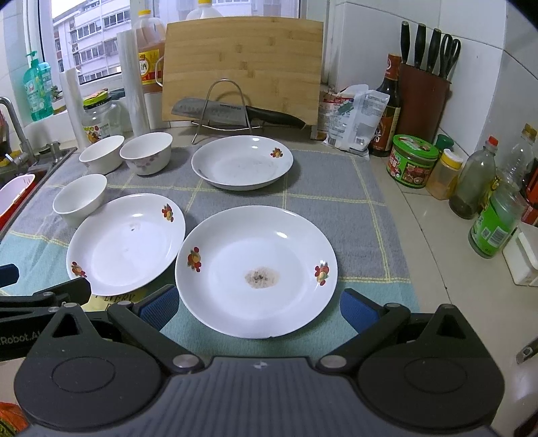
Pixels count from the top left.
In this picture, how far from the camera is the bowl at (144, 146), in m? Roughly 0.457 m from the viewpoint.
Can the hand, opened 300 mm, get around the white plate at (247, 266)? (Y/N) Y
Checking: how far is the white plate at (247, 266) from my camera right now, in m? Its depth is about 0.294 m.
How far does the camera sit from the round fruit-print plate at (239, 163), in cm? The round fruit-print plate at (239, 163) sits about 46.0 cm away.
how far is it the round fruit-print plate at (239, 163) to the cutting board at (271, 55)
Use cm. Estimated: 25.0 cm.
